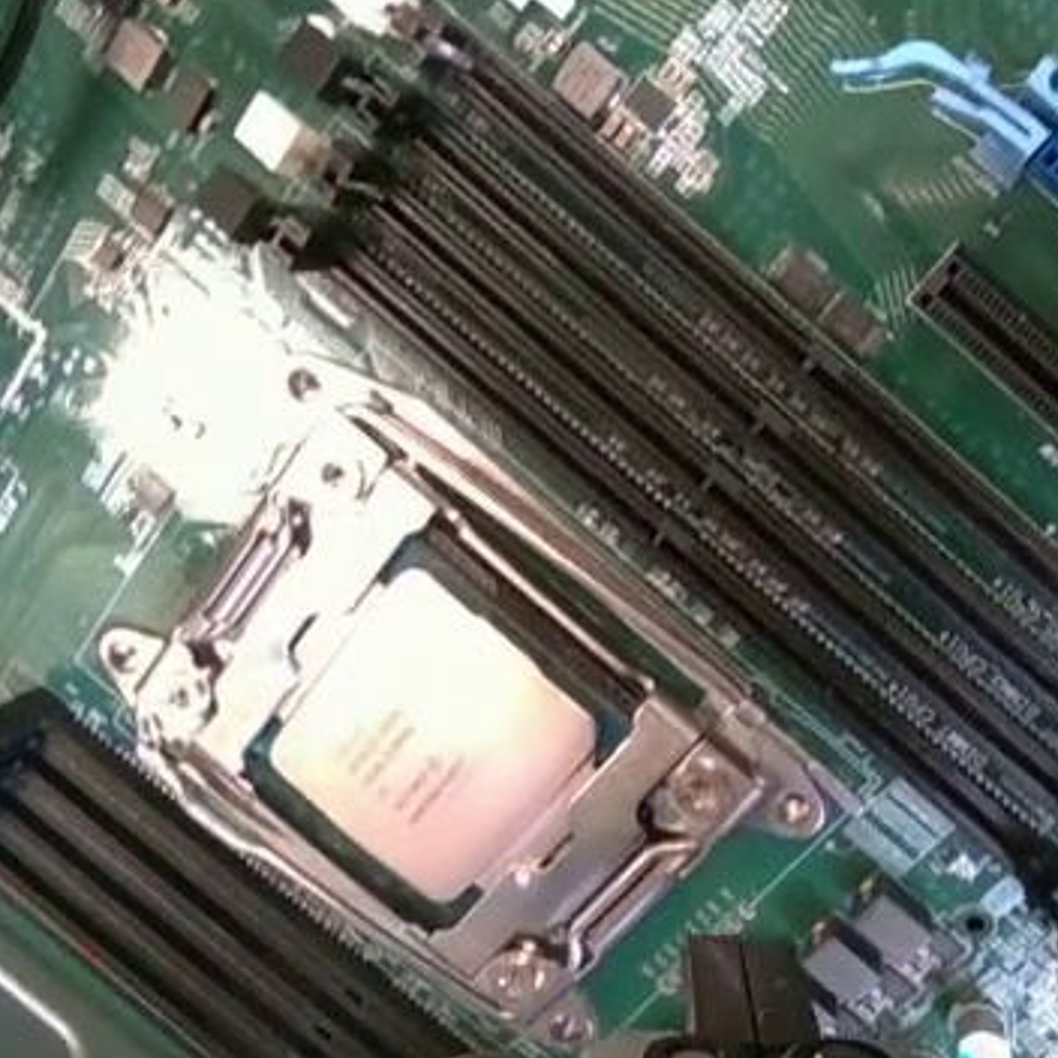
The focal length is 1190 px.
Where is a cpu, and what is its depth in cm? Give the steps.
Location: (419, 728)
Edge pixels: (335, 659), (527, 823)
Size in pixels = √((527 − 335)² + (823 − 659)²) = 253 px
True size ≈ 3.8 cm
Distance = focal length × true size / size in pixels = 1190 × 3.8 / 253 = 17.9 cm
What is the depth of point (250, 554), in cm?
17.7
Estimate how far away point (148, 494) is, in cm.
18.2
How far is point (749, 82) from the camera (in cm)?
14.8
